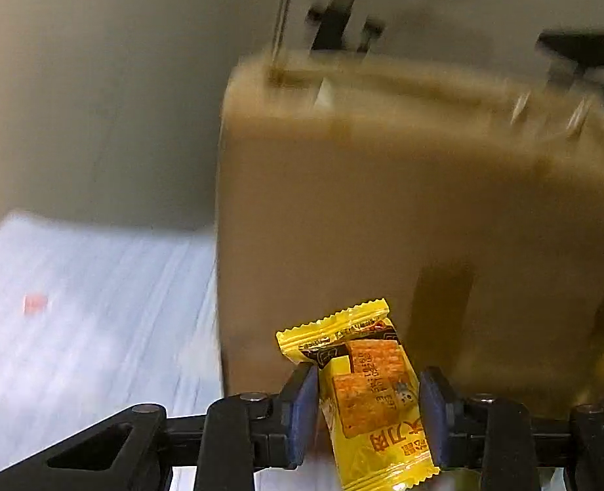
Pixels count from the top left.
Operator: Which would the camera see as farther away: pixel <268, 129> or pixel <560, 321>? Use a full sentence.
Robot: From the camera's viewpoint, the farther of pixel <268, 129> and pixel <560, 321> is pixel <560, 321>.
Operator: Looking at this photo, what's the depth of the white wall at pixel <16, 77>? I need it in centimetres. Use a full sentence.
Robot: By my estimate, the white wall at pixel <16, 77> is 87.4 centimetres from the camera.
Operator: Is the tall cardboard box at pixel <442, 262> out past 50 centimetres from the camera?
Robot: No
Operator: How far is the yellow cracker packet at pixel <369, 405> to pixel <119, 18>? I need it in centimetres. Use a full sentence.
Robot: The segment joining the yellow cracker packet at pixel <369, 405> and pixel <119, 18> has a length of 116.9 centimetres.
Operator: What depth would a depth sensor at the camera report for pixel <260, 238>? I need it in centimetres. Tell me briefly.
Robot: Measured from the camera, pixel <260, 238> is 22.0 centimetres away.
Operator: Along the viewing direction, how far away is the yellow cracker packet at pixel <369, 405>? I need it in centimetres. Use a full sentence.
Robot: The photo places the yellow cracker packet at pixel <369, 405> at a depth of 14.1 centimetres.
